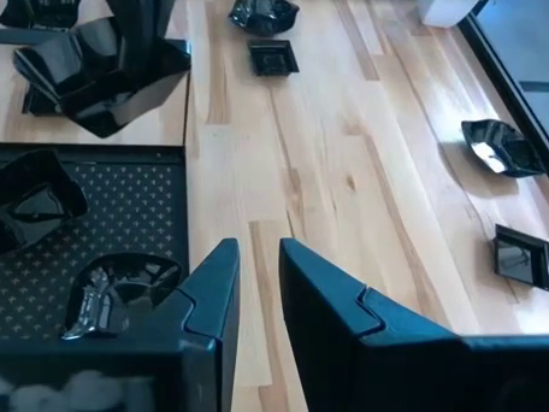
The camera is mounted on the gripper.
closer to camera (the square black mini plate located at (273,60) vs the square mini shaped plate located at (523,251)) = the square mini shaped plate
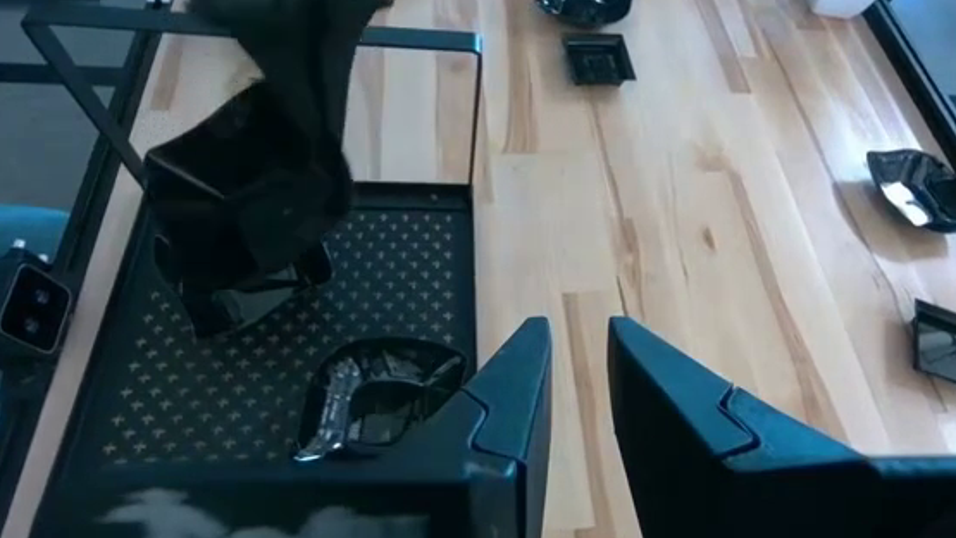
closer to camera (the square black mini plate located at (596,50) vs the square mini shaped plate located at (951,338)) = the square mini shaped plate
